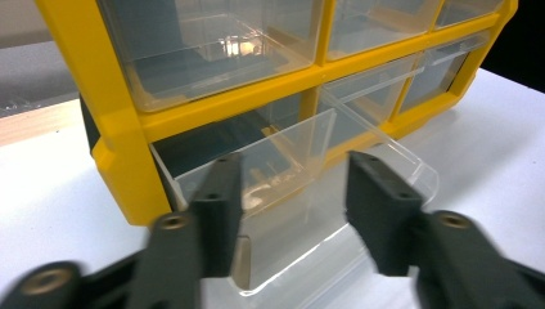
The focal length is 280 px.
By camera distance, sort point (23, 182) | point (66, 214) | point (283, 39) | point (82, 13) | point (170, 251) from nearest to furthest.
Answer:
point (170, 251)
point (82, 13)
point (283, 39)
point (66, 214)
point (23, 182)

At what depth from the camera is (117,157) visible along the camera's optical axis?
12.9cm

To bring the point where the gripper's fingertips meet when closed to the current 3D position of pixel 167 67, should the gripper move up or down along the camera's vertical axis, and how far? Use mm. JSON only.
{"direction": "up", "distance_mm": 49}

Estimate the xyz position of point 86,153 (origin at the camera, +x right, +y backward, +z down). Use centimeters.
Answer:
(-18.8, -28.1, 0.0)

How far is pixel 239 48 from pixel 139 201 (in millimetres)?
100

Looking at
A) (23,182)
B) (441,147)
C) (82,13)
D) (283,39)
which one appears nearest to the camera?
(82,13)

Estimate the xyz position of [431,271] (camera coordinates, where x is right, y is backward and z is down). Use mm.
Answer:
(37, -64, 27)

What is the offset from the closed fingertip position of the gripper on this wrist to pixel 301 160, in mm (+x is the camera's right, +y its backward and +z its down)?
(12, -94, -2)

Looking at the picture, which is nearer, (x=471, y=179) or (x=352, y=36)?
(x=352, y=36)

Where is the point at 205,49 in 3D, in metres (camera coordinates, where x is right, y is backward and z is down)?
(-0.034, -0.142, -0.053)

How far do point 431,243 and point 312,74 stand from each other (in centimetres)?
14.1

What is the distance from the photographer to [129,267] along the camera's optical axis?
65mm

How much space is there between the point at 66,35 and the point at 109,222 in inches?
6.92

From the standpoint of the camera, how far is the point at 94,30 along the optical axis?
9.9cm

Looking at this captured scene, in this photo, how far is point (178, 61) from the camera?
0.450ft

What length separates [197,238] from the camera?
6.5 cm

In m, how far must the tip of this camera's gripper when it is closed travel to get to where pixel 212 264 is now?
0.050

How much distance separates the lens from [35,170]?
261 millimetres

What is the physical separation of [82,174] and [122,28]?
7.92 inches

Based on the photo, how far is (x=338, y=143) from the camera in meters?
0.265

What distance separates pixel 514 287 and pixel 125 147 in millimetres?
139

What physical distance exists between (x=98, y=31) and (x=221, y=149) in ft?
0.567

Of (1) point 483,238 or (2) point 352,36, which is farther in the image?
(2) point 352,36

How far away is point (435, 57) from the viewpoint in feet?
0.832

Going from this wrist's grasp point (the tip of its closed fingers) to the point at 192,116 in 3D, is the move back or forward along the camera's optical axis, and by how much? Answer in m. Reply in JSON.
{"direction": "forward", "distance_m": 0.035}

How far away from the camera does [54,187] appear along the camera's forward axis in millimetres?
249
